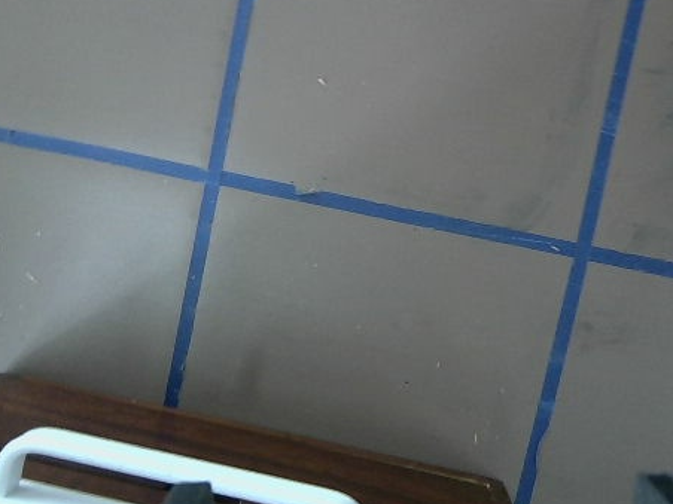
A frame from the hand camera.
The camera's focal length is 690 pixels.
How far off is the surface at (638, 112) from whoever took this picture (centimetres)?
42.3 cm

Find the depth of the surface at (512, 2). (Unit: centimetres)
42.4 cm

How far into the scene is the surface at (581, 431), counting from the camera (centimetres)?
44.6 cm

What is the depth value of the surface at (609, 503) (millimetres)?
449 mm

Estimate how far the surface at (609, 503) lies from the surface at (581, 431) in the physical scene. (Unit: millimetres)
52 mm

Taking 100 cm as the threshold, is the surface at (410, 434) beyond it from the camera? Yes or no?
no

